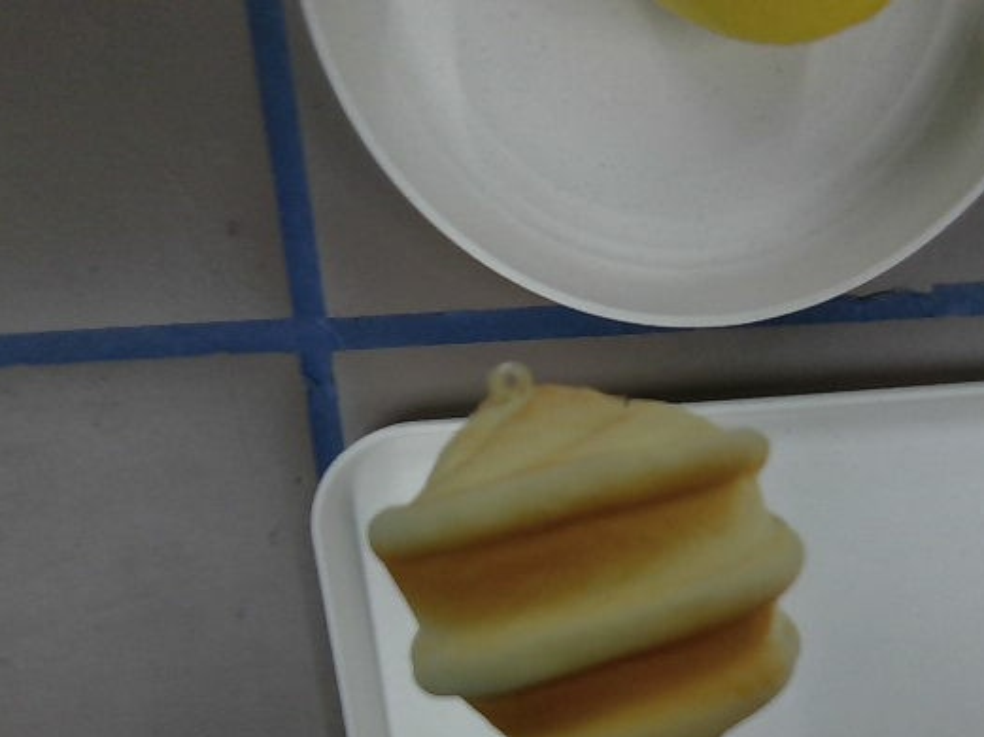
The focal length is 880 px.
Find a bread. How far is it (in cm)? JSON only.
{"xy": [592, 565], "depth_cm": 11.4}
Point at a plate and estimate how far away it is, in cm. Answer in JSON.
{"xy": [652, 169], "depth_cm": 24.7}
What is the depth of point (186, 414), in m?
0.27
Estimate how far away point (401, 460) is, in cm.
27.4
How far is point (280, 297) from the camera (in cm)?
26.2
